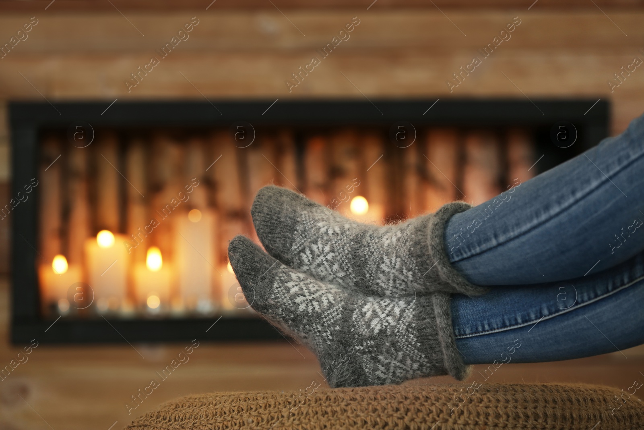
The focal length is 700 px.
Pixel 546,348 sits 0.67 metres from the camera.
In this image, the depth of the lit candle @ 195,258 is roughly 1.28 metres.
Of the sock cuff @ 442,252 and the black fireplace frame, the one in front from the camera's view is the sock cuff.
The camera is separated from the gray knitted sock @ 349,323 by 0.72 metres.
Along the camera's viewing axis, pixel 139,11 is 1.29 metres out.
Seen from the camera, pixel 104,271 lies at a depth of 1.26 metres.
From the lens, pixel 312,136 is about 1.32 metres away.
